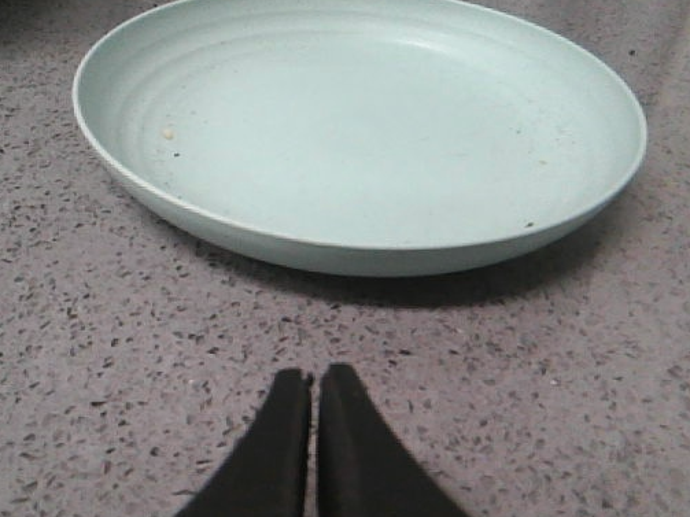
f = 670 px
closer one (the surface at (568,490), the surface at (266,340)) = The surface at (568,490)
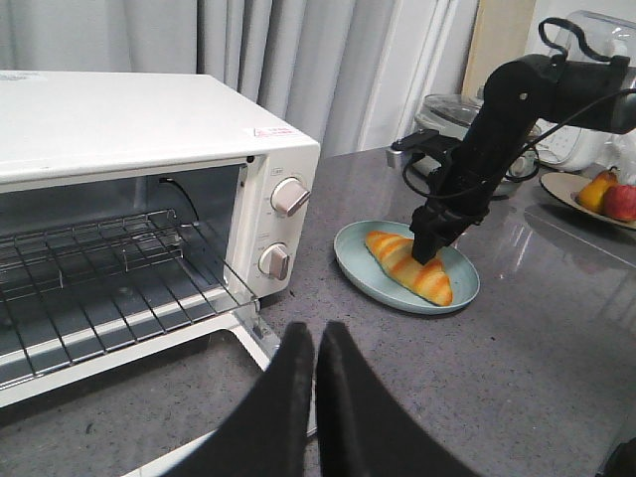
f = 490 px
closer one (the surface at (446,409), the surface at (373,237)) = The surface at (446,409)
